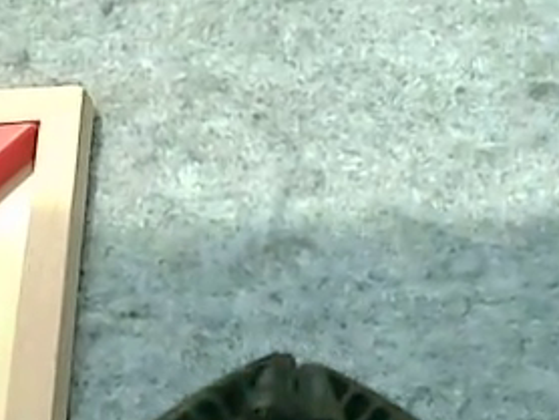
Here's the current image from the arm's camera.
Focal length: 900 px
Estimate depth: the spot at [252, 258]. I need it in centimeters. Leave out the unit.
20.9
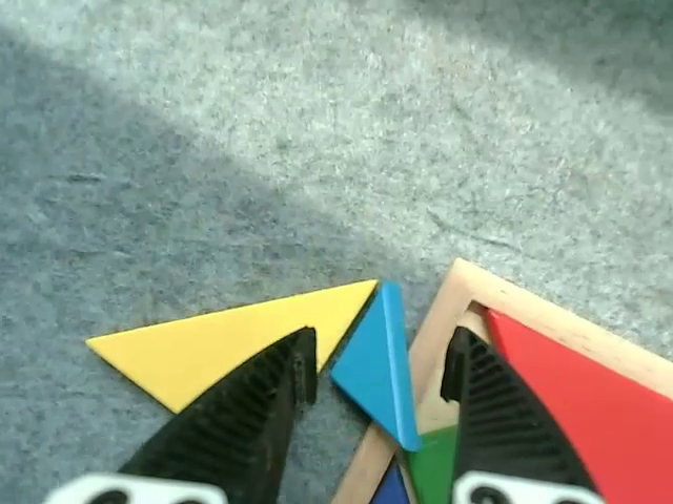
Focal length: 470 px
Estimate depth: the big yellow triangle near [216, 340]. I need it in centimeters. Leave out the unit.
14.6
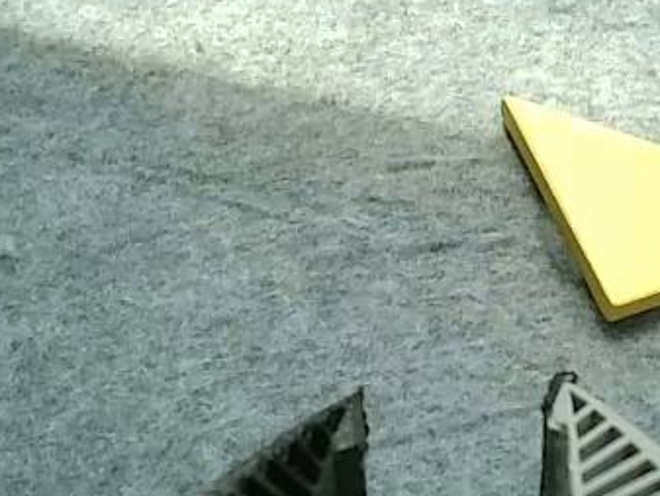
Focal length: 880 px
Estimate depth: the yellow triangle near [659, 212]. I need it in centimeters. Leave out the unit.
20.8
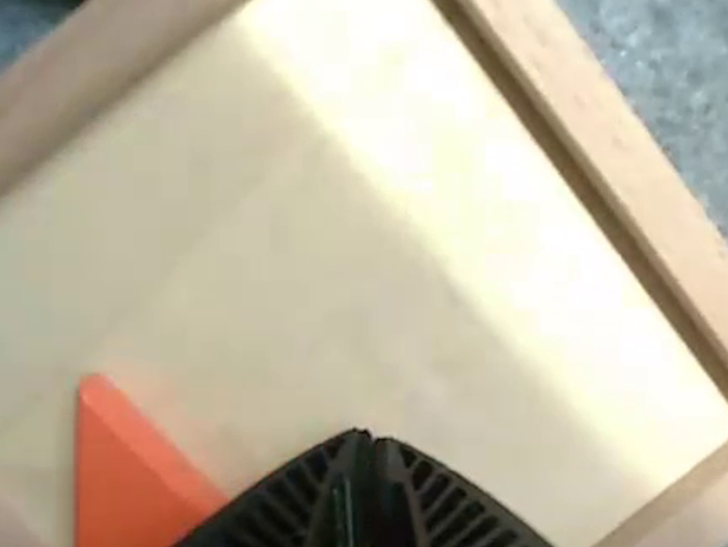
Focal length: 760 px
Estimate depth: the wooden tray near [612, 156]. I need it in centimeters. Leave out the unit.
10.8
